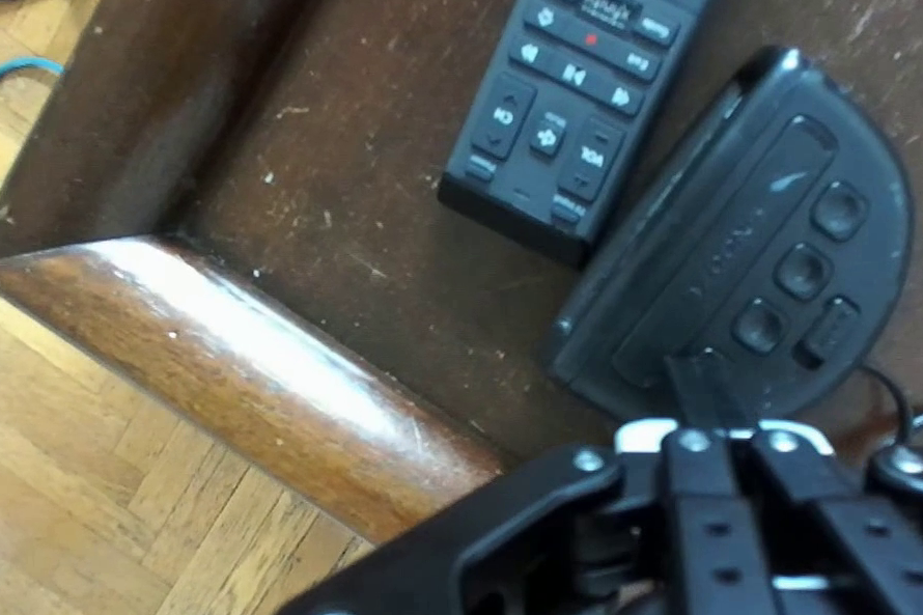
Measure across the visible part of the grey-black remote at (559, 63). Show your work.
Physical size ≈ 4.2 cm
Endpoints: (502, 36), (653, 107)
Apparent size = √((653 − 502)² + (107 − 36)²) = 167 px
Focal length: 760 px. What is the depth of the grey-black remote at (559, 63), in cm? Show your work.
Distance from the camera = focal length × physical size ÷ apparent size = 760 × 4.2 ÷ 167 = 19.1 cm
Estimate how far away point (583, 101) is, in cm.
19.0
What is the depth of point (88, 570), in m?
1.019
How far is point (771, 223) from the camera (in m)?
0.168
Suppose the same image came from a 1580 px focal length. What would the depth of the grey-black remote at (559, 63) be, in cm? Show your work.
Distance from the camera = focal length × physical size ÷ apparent size = 1580 × 4.2 ÷ 167 = 39.7 cm
